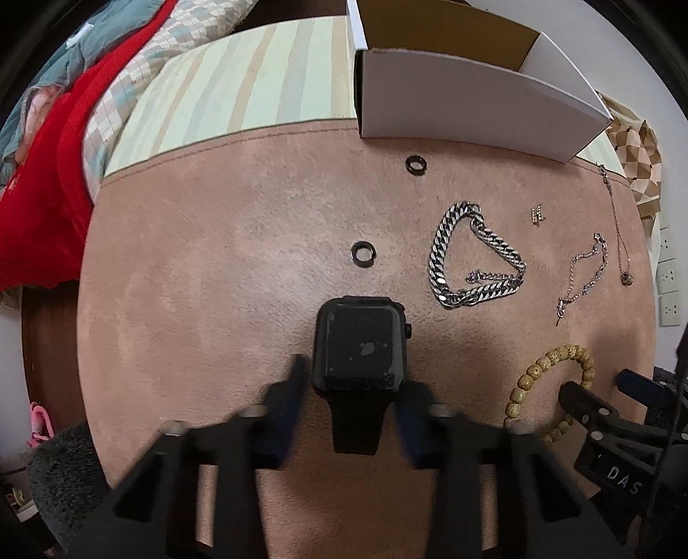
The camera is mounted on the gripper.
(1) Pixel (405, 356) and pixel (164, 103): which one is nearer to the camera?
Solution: Pixel (405, 356)
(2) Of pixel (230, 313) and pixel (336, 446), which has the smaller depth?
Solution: Pixel (336, 446)
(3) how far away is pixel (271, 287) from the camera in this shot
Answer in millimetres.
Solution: About 140 millimeters
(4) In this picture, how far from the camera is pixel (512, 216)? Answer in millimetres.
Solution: About 141 millimeters
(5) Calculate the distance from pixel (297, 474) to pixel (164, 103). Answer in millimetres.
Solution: About 342 millimeters
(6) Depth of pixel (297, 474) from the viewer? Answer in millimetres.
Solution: About 125 millimeters
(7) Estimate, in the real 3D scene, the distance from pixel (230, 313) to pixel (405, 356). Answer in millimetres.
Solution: About 100 millimeters
